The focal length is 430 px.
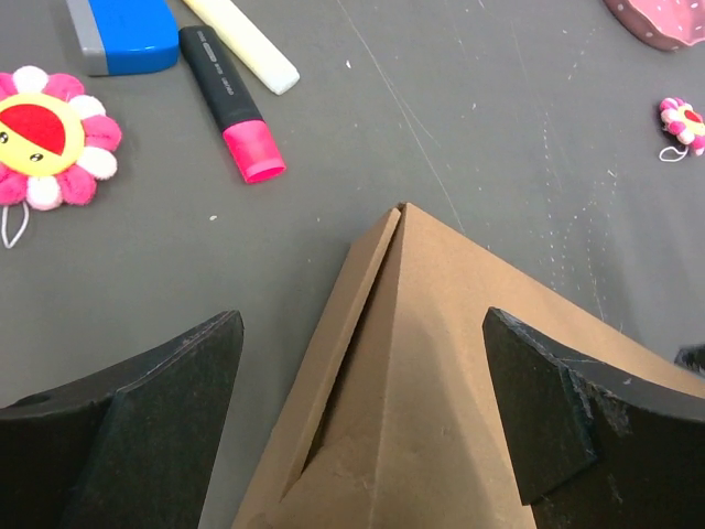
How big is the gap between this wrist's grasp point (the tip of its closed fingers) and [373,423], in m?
0.04

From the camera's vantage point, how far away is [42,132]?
0.20 metres

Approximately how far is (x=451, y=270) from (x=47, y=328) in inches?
7.67

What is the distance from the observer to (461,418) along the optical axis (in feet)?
0.57

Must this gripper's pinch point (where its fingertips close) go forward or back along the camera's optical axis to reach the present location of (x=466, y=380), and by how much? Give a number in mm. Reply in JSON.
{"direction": "forward", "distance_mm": 37}

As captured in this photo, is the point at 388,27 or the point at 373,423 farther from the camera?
the point at 388,27

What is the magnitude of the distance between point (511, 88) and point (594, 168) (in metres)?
0.11

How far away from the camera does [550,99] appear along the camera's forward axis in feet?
1.32

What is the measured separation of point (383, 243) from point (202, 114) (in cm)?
13.8

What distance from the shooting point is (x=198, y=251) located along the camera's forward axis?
23.5 centimetres

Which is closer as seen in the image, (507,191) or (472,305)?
(472,305)

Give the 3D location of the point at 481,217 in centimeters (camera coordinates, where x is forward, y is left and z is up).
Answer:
(32.5, -9.4, 3.6)

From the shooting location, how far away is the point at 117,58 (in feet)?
0.76

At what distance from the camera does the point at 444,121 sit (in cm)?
33.9

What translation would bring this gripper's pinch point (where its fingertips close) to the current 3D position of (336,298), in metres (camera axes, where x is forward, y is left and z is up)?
(0.088, 0.013, 0.001)

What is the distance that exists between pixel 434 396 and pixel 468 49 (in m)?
0.32

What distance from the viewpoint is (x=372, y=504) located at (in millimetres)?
136

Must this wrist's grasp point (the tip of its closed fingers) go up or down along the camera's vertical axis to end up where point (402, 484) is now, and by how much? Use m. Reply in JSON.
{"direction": "down", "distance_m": 0.055}

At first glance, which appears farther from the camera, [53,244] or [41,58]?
[41,58]

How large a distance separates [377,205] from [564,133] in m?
0.22

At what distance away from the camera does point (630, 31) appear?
501mm

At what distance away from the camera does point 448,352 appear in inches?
7.48

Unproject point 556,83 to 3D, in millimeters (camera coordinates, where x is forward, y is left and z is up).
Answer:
(415, -194, 177)

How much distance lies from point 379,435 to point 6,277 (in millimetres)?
184

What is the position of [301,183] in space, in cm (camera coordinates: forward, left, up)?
(27.3, 3.6, 5.2)

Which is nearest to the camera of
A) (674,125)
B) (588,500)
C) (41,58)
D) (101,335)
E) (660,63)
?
(588,500)

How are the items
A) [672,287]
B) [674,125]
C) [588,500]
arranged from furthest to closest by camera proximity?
1. [674,125]
2. [672,287]
3. [588,500]
